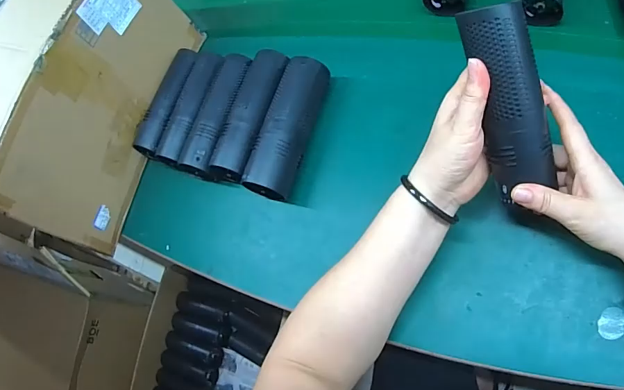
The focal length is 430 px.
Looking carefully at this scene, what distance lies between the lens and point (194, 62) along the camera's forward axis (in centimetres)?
57.7

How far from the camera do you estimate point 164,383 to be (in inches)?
38.79

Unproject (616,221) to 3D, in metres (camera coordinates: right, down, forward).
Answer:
(0.225, 0.025, 0.261)

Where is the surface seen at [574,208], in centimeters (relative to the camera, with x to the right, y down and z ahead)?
(19.4, 1.4, 27.7)

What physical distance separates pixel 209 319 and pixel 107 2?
28.74 inches

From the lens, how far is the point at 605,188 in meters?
0.268

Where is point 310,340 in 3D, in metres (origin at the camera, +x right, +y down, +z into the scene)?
(-0.005, 0.123, 0.348)

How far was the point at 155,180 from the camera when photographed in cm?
59.2

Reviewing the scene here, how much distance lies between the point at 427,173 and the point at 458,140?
0.119ft

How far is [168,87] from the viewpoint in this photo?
58.2 centimetres

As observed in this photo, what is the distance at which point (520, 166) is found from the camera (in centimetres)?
30.3

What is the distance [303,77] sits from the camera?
48.4 centimetres

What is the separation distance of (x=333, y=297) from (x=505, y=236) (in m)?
0.168

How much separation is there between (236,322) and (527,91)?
2.769 feet

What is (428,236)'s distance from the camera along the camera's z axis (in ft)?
1.125

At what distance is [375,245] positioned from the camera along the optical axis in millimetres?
346
